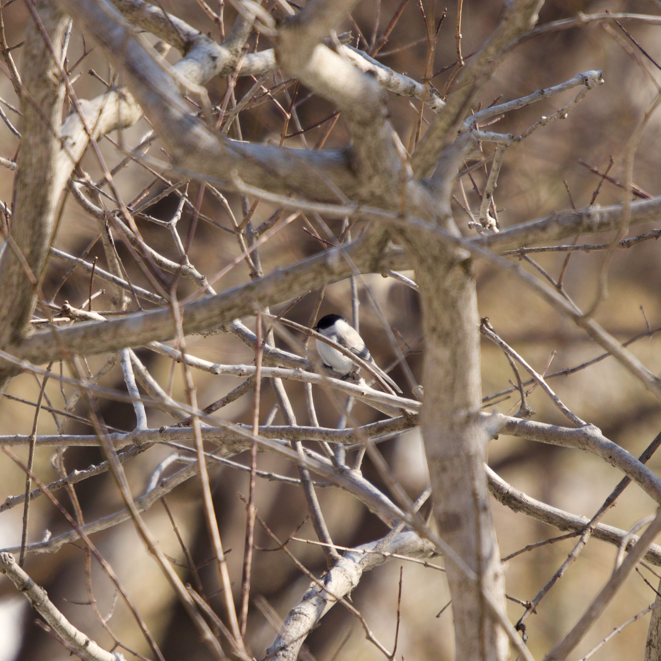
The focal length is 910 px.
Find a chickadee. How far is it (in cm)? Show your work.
Location: (348, 341)
Opposite edges: (317, 322), (400, 392)
Size in pixels = √((400 − 317)² + (392 − 322)²) = 109 px
Actual size ≈ 11.5 cm
Depth = focal length × actual size ÷ size in pixels = 910 × 11.5 ÷ 109 = 96.0 cm
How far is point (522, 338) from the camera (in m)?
1.244
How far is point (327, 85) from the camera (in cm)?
48.1
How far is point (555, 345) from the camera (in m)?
1.238
